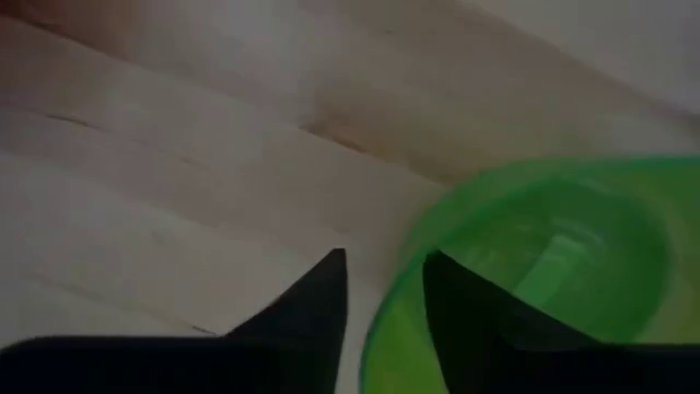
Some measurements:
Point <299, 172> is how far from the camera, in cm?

Somewhere near 11.8 cm.

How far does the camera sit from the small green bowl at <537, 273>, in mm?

About 121 mm.

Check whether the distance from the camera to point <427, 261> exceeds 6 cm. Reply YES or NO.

YES

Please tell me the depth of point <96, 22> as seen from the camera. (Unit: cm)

10.6 cm, roughly.

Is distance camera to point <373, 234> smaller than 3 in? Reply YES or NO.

NO

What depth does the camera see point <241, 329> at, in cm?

Around 6.0 cm.

